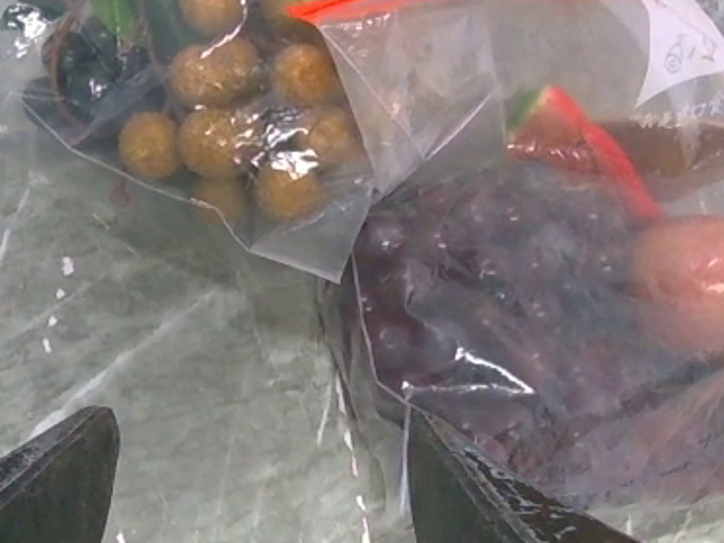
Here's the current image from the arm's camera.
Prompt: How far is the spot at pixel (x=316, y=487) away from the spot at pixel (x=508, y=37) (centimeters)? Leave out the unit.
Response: 17.4

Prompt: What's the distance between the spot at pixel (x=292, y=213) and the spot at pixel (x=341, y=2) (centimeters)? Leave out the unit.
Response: 6.8

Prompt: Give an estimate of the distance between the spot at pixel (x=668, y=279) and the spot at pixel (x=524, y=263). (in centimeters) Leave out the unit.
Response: 6.4

